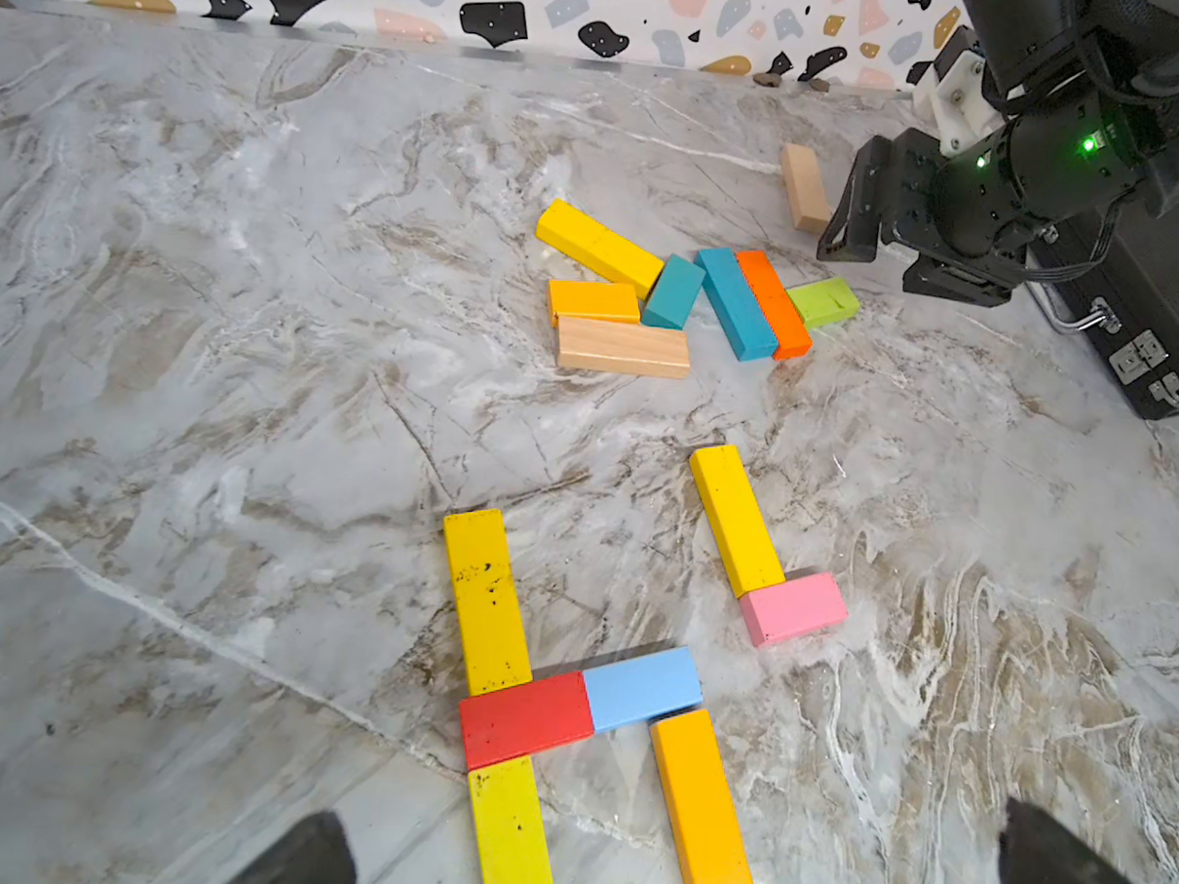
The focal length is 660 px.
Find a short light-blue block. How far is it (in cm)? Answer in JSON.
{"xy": [648, 687], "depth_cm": 33.8}
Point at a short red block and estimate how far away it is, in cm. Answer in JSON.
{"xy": [538, 716], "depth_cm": 31.6}
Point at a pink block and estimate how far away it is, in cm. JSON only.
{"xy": [784, 610], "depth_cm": 38.1}
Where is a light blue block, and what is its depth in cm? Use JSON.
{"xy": [680, 282], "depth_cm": 47.4}
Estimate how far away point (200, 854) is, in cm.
26.8
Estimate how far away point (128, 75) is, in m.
0.431
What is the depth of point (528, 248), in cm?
46.6
